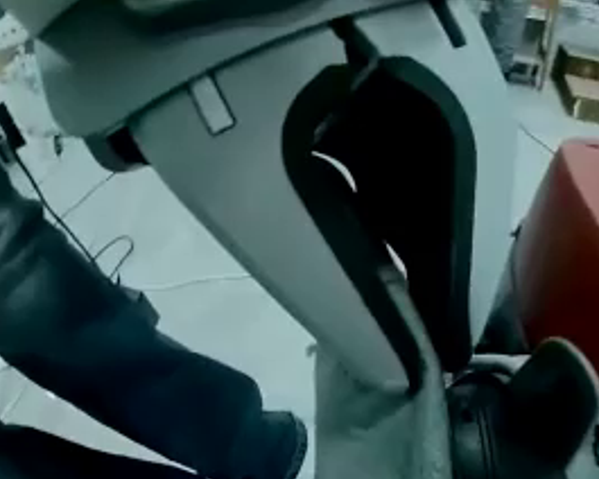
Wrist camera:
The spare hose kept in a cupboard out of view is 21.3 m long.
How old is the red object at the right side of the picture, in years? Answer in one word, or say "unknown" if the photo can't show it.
Unknown
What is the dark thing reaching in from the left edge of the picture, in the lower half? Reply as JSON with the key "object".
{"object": "a leg in dark trousers"}
How far away does the point at (516,432) sit from the point where this was shot?
About 78 mm
Is point (593,315) set back farther from the camera than point (240,358)? (Y/N)
N
I need to know: is point (597,145) over 300 mm from the camera? (Y/N)
N
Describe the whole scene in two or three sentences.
A large pale grey casing with a dark, rounded opening fills the middle of the view, above a pale floor with thin cables on it. Someone's leg in dark trousers reaches in from the left, and a red object stands at the right. Some grey material hangs below the casing, and there is some clutter in the background.
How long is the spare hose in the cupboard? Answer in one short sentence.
The spare hose is 21.3 m long.
Give the 3D distance separating point (593,315) and the point at (516,432).
About 48 mm
